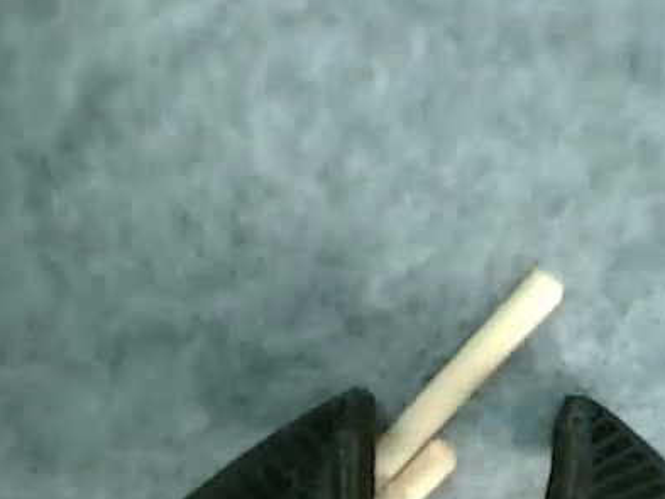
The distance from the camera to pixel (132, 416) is 124 mm.
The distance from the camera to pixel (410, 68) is 99 mm.
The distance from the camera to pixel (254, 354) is 117 mm.
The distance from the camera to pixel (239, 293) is 114 mm.
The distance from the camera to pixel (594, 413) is 110 mm.
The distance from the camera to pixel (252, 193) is 108 mm.
